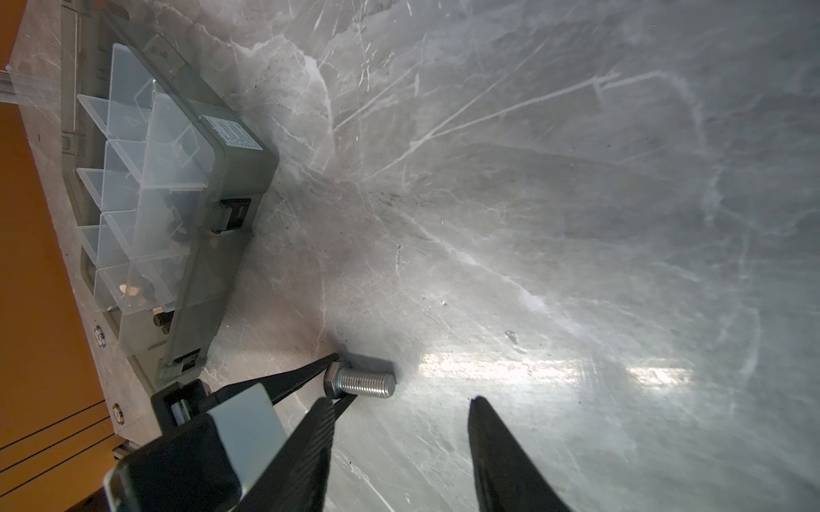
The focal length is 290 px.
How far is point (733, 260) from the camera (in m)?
0.112
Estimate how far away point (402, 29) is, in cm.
16.1
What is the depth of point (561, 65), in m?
0.129
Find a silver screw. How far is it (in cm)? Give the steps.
Location: (365, 382)
Opposite edges: (323, 379), (395, 379)
Size in the image = 395 − 323 = 72 px
Actual size ≈ 5.5 cm
Depth = focal length × actual size ÷ size in the image = 290 × 5.5 ÷ 72 = 22.2 cm
